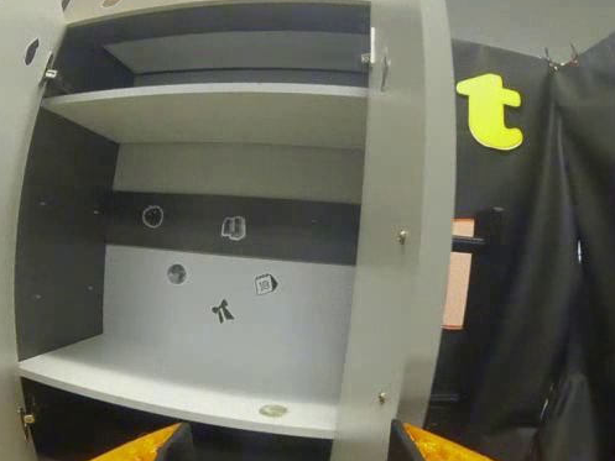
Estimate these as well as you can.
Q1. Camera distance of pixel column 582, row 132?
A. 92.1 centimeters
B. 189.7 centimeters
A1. A.

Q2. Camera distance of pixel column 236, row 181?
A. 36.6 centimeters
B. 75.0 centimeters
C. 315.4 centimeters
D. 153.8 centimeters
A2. B.

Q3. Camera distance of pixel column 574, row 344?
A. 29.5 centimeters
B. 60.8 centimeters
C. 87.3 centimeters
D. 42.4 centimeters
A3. C.

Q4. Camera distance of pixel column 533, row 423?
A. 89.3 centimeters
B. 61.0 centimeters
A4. A.

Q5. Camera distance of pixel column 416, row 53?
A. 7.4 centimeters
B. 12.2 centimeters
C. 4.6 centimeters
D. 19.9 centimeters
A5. D.

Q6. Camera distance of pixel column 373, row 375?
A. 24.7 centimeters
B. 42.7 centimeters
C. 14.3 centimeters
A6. A.

